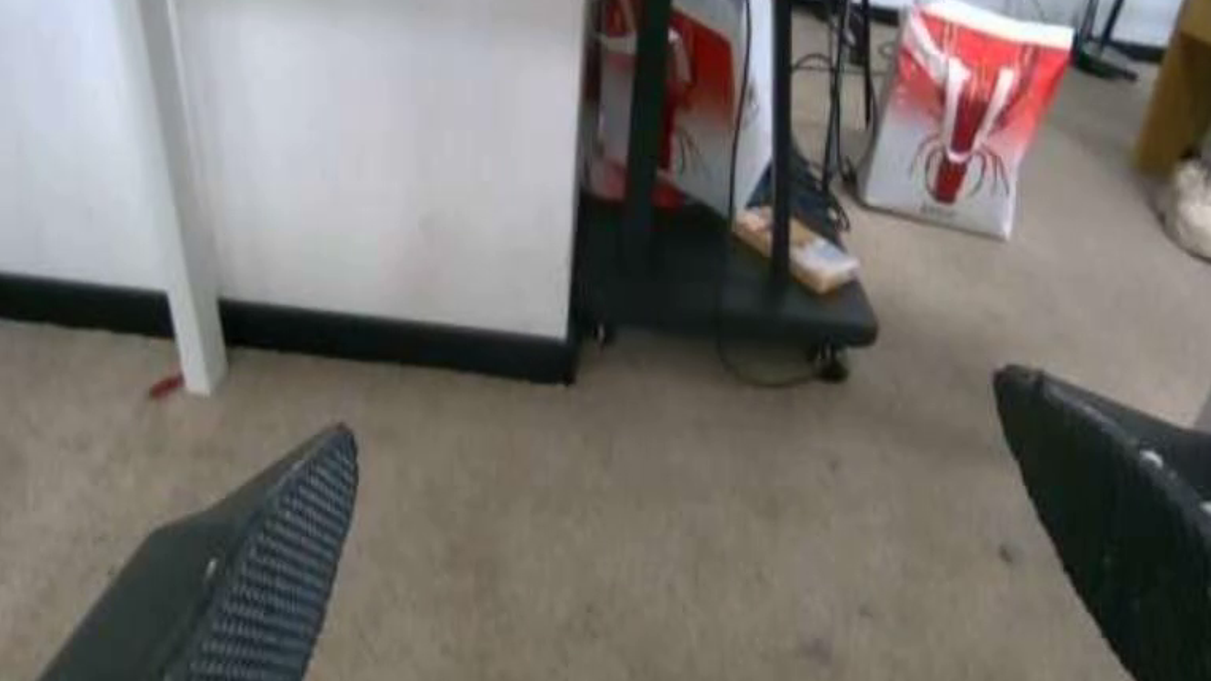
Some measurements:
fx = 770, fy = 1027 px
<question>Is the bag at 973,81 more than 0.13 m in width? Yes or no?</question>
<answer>Yes.</answer>
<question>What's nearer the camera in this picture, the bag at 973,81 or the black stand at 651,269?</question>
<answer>the black stand</answer>
